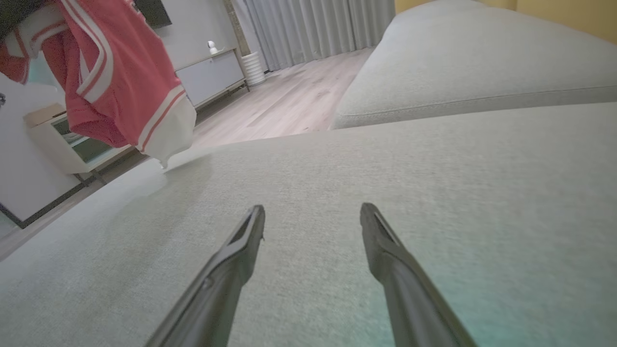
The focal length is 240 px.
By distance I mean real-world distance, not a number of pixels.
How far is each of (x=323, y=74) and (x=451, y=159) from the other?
258.8 centimetres

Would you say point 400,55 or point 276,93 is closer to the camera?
point 400,55

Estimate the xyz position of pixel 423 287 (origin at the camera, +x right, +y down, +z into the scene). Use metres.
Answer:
(0.032, 0.026, 0.066)

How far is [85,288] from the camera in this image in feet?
0.684

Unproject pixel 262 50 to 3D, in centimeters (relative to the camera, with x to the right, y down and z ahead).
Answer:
(-70.5, -218.9, 362.2)

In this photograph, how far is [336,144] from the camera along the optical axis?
287mm

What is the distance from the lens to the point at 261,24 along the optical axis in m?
3.393

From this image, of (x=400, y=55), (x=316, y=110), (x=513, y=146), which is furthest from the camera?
(x=316, y=110)

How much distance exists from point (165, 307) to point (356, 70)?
2.495 meters

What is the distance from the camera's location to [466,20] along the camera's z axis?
2.616 ft

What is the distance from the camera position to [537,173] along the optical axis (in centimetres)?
15.9

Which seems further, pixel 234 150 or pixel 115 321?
pixel 234 150

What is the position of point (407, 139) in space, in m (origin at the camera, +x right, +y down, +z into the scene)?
(0.104, -0.056, 0.249)

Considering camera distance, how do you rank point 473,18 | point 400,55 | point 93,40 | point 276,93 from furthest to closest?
point 276,93 → point 473,18 → point 400,55 → point 93,40

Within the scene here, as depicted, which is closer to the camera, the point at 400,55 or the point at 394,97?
the point at 394,97

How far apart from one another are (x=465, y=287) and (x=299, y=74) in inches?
123.68

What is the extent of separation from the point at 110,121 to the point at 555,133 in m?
0.454

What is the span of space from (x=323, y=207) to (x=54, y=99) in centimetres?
234.4

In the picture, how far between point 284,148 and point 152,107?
0.555 feet

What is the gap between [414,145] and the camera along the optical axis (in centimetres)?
23.3

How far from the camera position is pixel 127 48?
0.865 feet

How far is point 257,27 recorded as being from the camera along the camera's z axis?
3.427m

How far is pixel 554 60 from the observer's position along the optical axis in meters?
0.370
